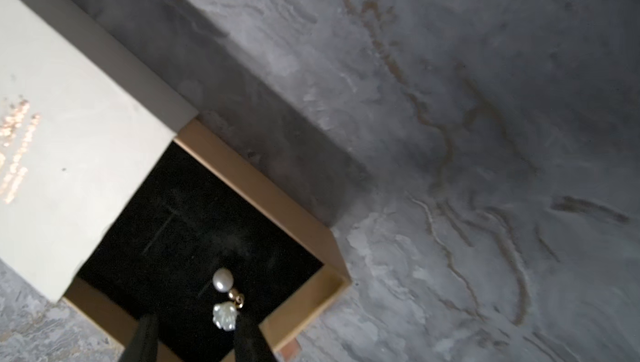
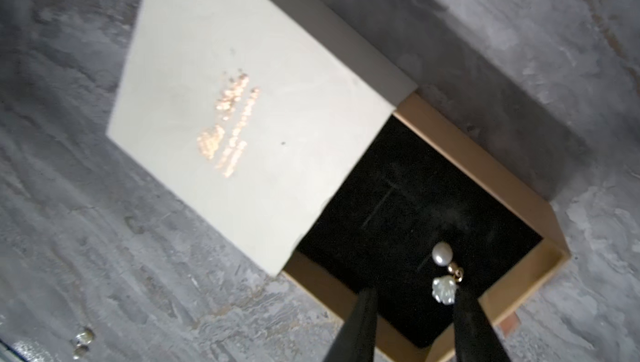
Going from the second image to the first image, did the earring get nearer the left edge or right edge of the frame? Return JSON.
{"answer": "left edge"}
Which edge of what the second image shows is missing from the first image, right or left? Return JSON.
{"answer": "left"}
